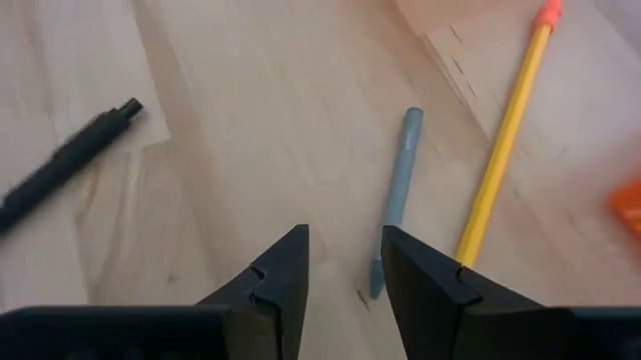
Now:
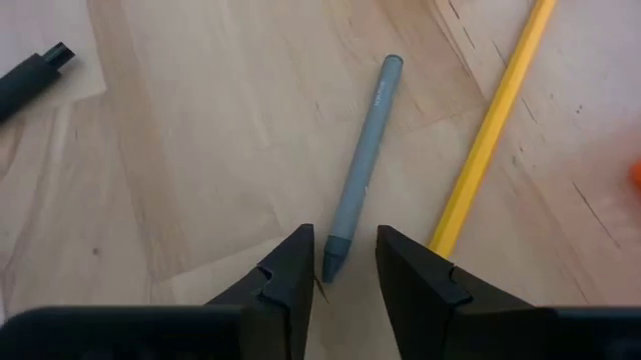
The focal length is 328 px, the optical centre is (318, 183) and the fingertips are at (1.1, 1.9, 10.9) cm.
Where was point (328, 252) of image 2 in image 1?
[371, 274]
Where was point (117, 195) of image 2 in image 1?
[186, 229]
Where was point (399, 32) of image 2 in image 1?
[415, 88]
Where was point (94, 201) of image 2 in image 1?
[166, 234]
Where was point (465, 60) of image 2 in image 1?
[470, 109]
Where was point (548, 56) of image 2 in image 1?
[537, 104]
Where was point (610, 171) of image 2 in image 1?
[591, 199]
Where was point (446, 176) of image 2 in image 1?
[462, 205]
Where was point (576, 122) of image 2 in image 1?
[562, 159]
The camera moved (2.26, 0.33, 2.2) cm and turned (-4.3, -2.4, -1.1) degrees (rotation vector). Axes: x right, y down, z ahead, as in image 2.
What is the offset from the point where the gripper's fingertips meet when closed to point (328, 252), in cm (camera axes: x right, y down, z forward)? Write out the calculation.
Same point in image 1: (371, 274)
Lens distortion: small
With the camera's turn undone = (371, 274) rotated by (4.3, 2.4, 1.1) degrees = (383, 250)
Shift in x = 383 - 328 = 55 px
Pixels from centre = 383 - 318 = 65 px
Depth = (focal length · move right - pixels from centre · move ahead) / shift = (328 · 2.26 - 65 · 2.2) / 55 = (741.28 - 143) / 55 = 598.28 / 55 = 10.9 cm
Right of the camera = (x - centre x) · depth / focal length = (328 - 318) · 10.9 / 328 = 0.3 cm
Down from the camera = (y - centre y) · depth / focal length = (252 - 183) · 10.9 / 328 = 2.3 cm
Offset = (right, down, depth) - fingertips = (0.3, 2.3, 10.9) - (1.1, 1.9, 10.9) = (-0.8, 0.4, 0.0) cm
Would closing now pinch that exact spot? yes
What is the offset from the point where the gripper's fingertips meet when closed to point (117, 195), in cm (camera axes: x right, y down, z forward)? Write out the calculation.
Same point in image 1: (186, 229)
Lens distortion: small
With the camera's turn undone = (186, 229) rotated by (4.3, 2.4, 1.1) degrees = (202, 201)
Shift in x = 202 - 117 = 85 px
Pixels from centre = 202 - 318 = -116 px
Depth = (focal length · move right - pixels from centre · move ahead) / shift = (328 · 2.26 - (-116) · 2.2) / 85 = (741.28 - (-255.2)) / 85 = 996.48 / 85 = 11.7 cm
Right of the camera = (x - centre x) · depth / focal length = (117 - 318) · 11.7 / 328 = -7.2 cm
Down from the camera = (y - centre y) · depth / focal length = (195 - 183) · 11.7 / 328 = 0.4 cm
Offset = (right, down, depth) - fingertips = (-7.2, 0.4, 11.7) - (1.1, 1.9, 10.9) = (-8.3, -1.5, 0.8) cm
Would closing now pinch that exact spot? no
